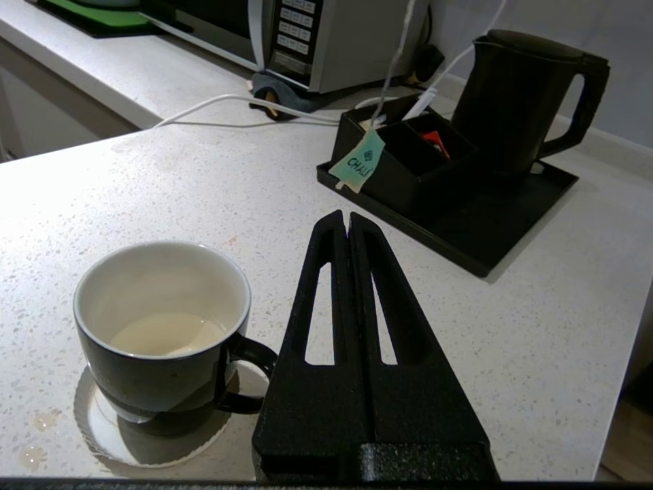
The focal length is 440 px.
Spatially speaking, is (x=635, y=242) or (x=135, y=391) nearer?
(x=135, y=391)

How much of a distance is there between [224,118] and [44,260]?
0.361 meters

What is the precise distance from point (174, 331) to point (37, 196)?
0.835 feet

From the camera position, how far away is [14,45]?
0.845 m

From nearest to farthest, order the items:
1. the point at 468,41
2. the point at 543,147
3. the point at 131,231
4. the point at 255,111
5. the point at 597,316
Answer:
the point at 131,231, the point at 597,316, the point at 543,147, the point at 255,111, the point at 468,41

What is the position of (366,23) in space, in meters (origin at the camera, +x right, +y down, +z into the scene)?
(0.068, -0.369, 0.745)

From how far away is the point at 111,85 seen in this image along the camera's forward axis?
684 millimetres

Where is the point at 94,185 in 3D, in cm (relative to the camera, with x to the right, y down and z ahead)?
(-24.7, -6.4, 46.4)

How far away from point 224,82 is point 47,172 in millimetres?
389

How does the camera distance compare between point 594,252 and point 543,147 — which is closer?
point 594,252

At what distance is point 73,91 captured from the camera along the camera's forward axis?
2.618 feet

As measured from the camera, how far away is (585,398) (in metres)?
0.370

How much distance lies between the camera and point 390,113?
573 mm

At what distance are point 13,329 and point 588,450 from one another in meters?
0.431

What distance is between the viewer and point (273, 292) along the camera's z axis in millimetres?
393

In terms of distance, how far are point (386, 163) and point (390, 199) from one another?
0.041 metres

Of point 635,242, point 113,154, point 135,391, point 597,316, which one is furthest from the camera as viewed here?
point 635,242

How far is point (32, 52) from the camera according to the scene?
805 millimetres

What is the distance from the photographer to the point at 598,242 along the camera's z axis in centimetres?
57.6

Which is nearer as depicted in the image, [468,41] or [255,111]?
[255,111]

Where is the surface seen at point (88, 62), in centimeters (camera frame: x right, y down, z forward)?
(-40.7, -31.2, 74.3)

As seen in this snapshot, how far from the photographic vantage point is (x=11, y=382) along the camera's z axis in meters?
0.280

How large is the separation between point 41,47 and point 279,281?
71.0 centimetres
